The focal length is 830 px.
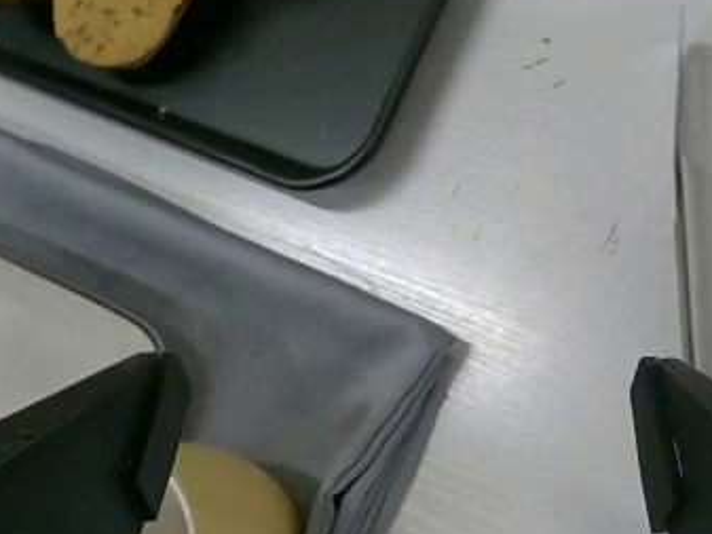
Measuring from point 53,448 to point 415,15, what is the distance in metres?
0.315

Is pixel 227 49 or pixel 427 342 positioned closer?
pixel 427 342

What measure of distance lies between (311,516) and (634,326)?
0.493 ft

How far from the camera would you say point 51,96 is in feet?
1.427

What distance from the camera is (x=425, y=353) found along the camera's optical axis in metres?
0.333

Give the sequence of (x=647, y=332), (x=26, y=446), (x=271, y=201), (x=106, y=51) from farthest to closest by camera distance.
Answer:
(x=106, y=51)
(x=271, y=201)
(x=647, y=332)
(x=26, y=446)

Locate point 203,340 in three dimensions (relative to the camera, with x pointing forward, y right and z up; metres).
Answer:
(0.386, -0.068, -0.034)

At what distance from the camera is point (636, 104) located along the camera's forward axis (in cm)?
33.8

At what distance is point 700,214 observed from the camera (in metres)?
0.320

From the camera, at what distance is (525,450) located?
1.077ft

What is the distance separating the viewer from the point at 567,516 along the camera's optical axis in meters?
0.317

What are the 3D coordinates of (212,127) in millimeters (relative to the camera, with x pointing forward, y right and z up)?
(415, -70, 68)

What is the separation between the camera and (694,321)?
313 millimetres

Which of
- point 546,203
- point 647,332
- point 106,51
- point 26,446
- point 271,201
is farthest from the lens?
point 106,51

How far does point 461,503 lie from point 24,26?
13.79 inches

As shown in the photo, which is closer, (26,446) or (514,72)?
(26,446)

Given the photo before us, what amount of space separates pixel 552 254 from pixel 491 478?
95mm

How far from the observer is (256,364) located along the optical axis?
37.3 centimetres

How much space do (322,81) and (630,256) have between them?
16.7 cm

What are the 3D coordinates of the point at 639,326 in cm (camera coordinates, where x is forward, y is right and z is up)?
(32.1, 11.3, -2.3)

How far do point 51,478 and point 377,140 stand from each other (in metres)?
0.265

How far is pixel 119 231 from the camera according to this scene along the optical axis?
0.410 metres

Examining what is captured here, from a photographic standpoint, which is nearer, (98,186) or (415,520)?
(415,520)
